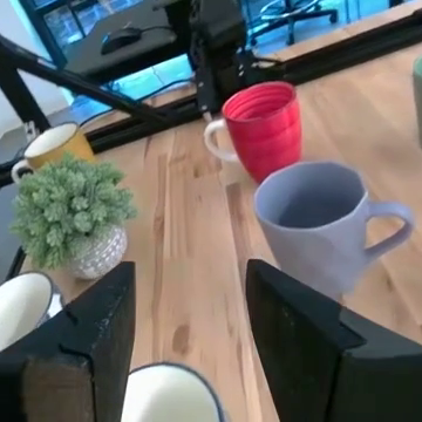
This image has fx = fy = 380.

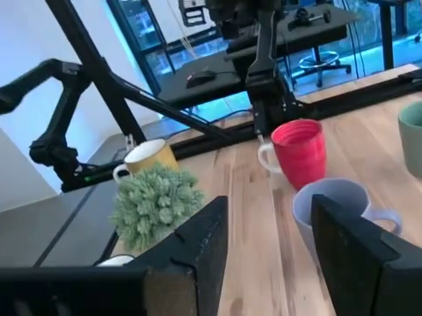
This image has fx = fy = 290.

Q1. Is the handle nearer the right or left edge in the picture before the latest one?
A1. Right

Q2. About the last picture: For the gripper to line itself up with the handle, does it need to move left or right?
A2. Right

